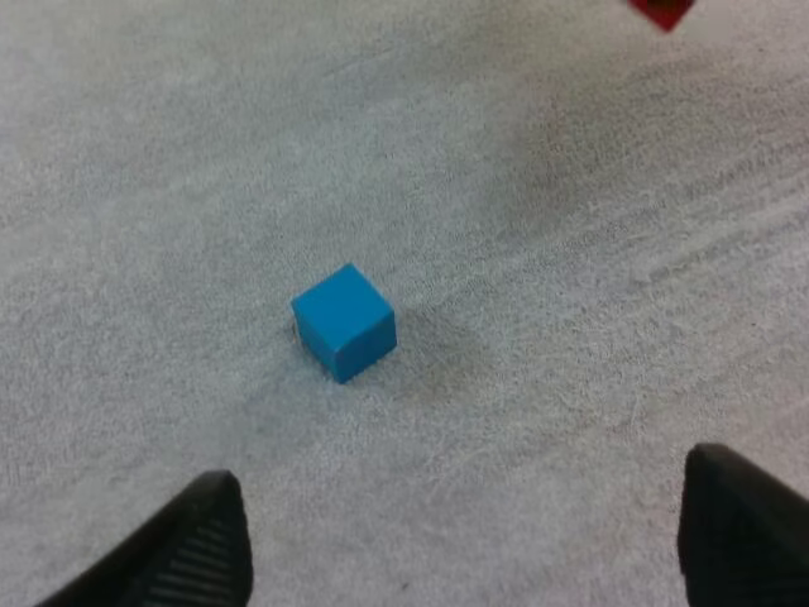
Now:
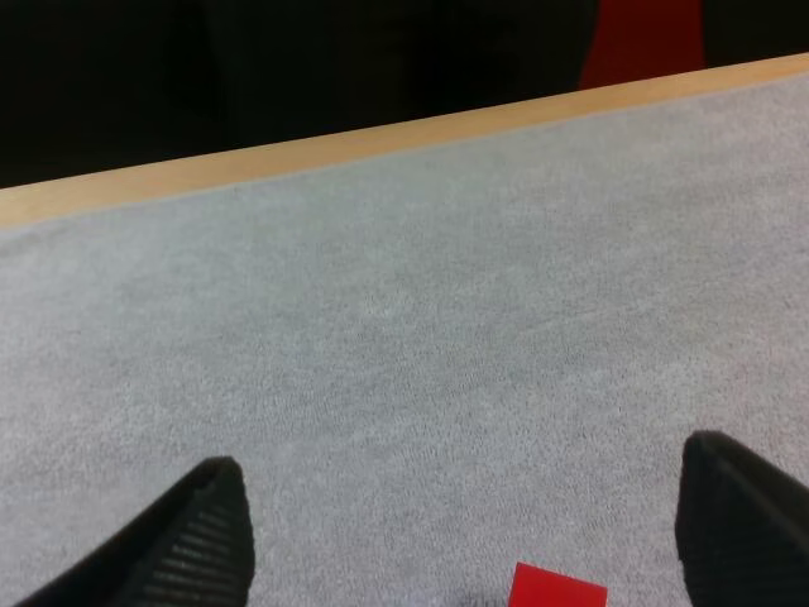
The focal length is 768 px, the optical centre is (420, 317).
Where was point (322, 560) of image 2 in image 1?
[152, 287]
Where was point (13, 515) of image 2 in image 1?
out of view
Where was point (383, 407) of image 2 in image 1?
[196, 159]
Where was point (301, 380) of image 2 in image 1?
[116, 147]
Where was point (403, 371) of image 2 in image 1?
[213, 126]
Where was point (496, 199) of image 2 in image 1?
out of view
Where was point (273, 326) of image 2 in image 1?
[84, 106]
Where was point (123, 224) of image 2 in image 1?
out of view
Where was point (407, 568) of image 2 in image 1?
[229, 280]
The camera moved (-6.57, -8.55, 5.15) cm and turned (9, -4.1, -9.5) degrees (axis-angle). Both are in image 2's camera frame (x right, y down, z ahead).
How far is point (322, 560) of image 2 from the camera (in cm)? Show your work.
Match in image 1: (152, 287)
Lens distortion: small
Corrected for the turn = (152, 287) rotated by (-9, 4.1, 9.5) degrees = (210, 368)
Shift in y = 368 - 560 = -192 px
Pixels from centre = 368 - 317 = 51 px
Depth = (focal length · move down - pixels from centre · move ahead) / shift = (768 · (-8.55) - 51 · 5.15) / (-192) = (-6566.4 - 262.65) / (-192) = -6829.05 / (-192) = 35.6 cm
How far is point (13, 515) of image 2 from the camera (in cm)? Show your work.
Match in image 1: out of view, so can't triangulate
Estimated depth ≈ 37.0 cm
